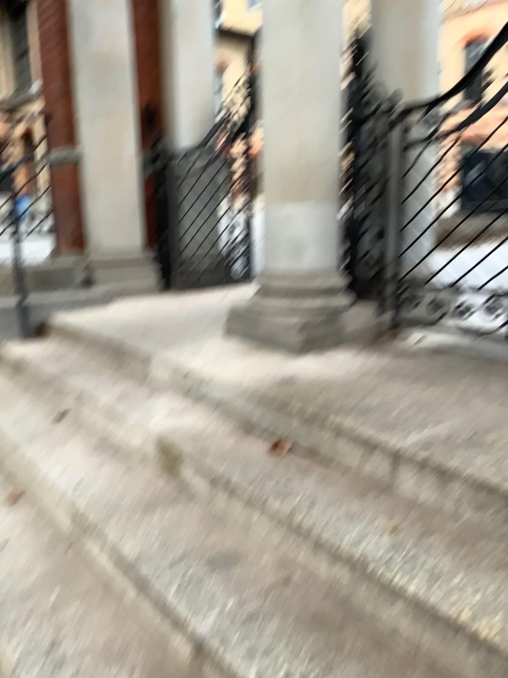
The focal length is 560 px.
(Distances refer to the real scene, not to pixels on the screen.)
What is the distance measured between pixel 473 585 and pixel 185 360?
1685 millimetres

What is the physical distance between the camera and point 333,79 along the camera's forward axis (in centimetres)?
255

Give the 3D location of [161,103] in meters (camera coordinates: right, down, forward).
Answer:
(-0.75, -1.86, 4.59)

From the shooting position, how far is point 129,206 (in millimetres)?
4410

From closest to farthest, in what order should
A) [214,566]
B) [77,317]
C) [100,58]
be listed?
[214,566], [77,317], [100,58]

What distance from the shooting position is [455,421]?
175 centimetres

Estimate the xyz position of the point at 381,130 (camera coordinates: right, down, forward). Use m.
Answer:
(0.67, -1.05, 2.94)

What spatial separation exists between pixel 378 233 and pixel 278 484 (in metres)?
1.81

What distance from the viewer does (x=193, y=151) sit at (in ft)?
15.4

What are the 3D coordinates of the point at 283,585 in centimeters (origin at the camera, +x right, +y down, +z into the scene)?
(8, 65, 144)

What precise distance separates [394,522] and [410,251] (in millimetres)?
1568

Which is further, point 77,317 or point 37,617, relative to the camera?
point 77,317

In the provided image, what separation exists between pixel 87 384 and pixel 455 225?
1885mm

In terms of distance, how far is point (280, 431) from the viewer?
1962 millimetres

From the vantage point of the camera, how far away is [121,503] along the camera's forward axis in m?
1.87

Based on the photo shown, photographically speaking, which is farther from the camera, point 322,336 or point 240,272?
point 240,272

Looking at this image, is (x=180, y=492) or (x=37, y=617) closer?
(x=37, y=617)

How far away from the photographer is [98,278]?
169 inches

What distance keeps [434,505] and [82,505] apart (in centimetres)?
112

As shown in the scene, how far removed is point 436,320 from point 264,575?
165 cm

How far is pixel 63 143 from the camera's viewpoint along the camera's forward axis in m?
4.31

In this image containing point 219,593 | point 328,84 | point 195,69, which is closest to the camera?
point 219,593

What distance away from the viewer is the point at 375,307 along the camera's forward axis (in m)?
3.01
